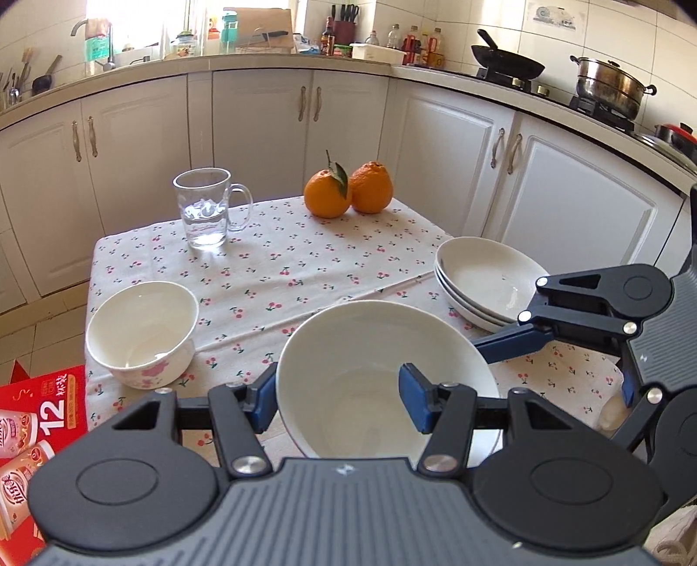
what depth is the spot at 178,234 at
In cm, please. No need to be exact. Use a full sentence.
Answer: Seen from the camera, the spot at 178,234 lies at a depth of 44 centimetres.
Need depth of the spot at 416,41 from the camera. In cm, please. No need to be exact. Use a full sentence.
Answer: The spot at 416,41 has a depth from the camera of 125 centimetres.
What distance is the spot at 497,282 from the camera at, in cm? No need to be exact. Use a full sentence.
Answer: Along the camera's viewing axis, the spot at 497,282 is 43 centimetres out.
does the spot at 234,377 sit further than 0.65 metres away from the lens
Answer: no
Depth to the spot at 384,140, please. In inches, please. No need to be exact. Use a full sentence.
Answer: From the viewpoint of this photo, the spot at 384,140 is 53 inches away.
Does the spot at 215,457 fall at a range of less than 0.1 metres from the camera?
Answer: no
